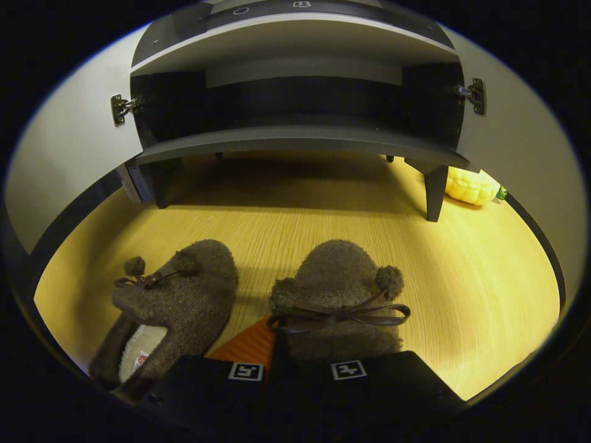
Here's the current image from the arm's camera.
Can you tell how far the surface at (164,202) is from the camera in centimetres? Answer: Maybe 30.8 cm.
Can you tell how far the surface at (351,146) is from the camera in centimetres? Answer: Maybe 17.9 cm.
Can you tell how far the surface at (303,196) is from the camera in centimetres? Answer: Maybe 31.1 cm.
Can you tell how far the surface at (368,122) is from the camera in centimetres? Answer: Maybe 27.9 cm.
Can you tell how far the surface at (248,200) is from the camera in centimetres? Answer: Maybe 30.9 cm.
Can you tell how far the surface at (309,245) is from the camera in centimetres? Answer: Maybe 22.8 cm.
What's the depth of the surface at (422,243) in this frame in centimetres? Answer: Somewhere near 21.6 cm.
